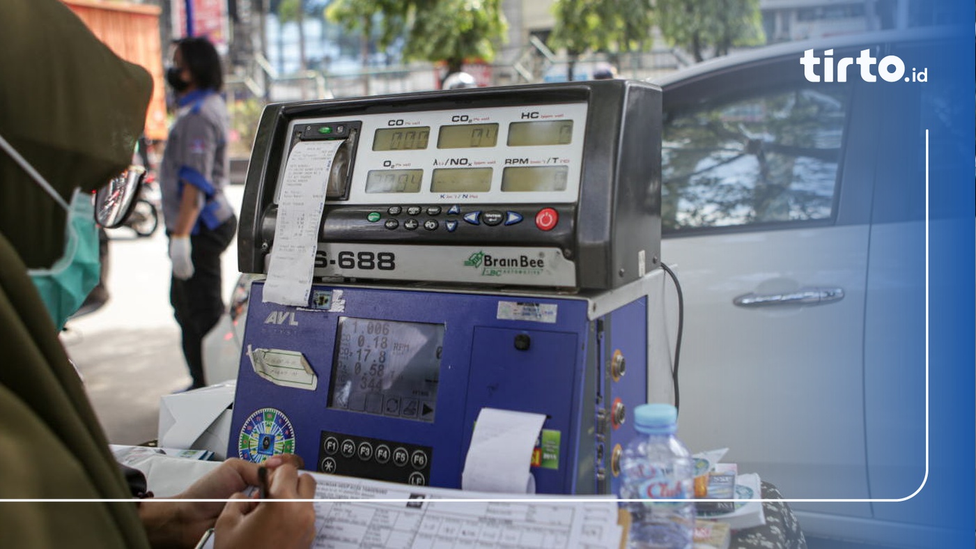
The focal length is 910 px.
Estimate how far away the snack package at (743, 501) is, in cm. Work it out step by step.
Endpoints: (697, 517), (765, 517)
Actual size ≈ 11.1 cm
Size in pixels = 765 - 697 = 68 px
Distance from the camera = focal length · actual size / size in pixels = 910 · 11.1 / 68 = 148.5 cm
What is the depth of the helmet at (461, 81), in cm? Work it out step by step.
Endpoints: (442, 85), (477, 83)
Actual size ≈ 22.8 cm
Size in pixels = √((477 - 442)² + (85 - 83)²) = 35 px
Distance from the camera = focal length · actual size / size in pixels = 910 · 22.8 / 35 = 592.8 cm
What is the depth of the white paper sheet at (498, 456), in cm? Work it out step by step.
Endpoints: (508, 410), (495, 493)
Actual size ≈ 12.4 cm
Size in pixels = √((508 - 495)² + (493 - 410)²) = 84 px
Distance from the camera = focal length · actual size / size in pixels = 910 · 12.4 / 84 = 134.3 cm
